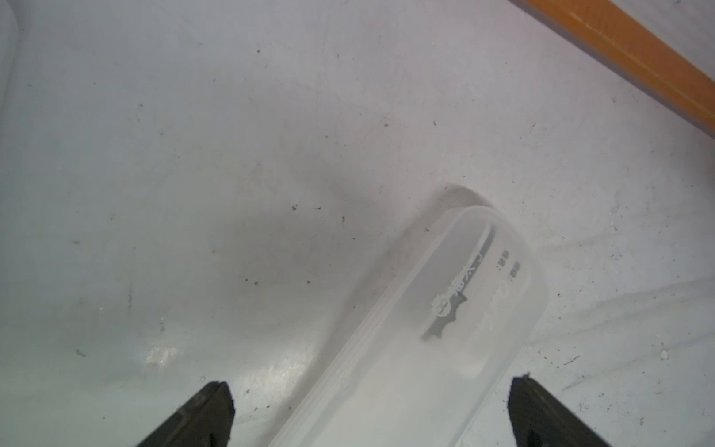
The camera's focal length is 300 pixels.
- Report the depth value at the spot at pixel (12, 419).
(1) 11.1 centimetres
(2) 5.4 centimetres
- (1) 11.1 centimetres
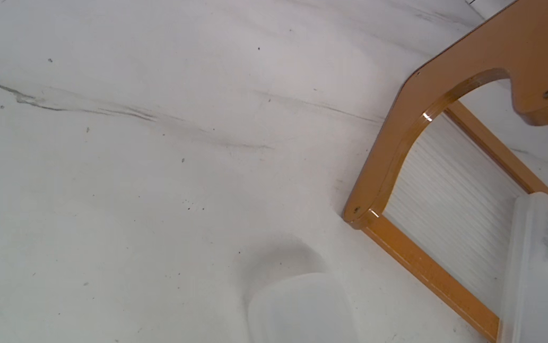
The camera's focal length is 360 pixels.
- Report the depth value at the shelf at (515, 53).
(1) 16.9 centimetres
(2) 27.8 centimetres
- (2) 27.8 centimetres
